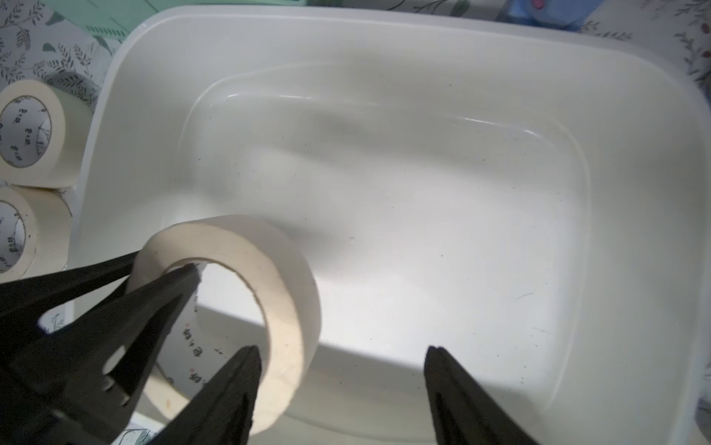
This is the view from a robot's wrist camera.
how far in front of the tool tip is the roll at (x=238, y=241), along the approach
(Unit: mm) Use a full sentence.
Along where the gripper points, the separation between its tips and the roll at (x=238, y=241) is 52 mm.

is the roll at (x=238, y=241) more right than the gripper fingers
Nope.

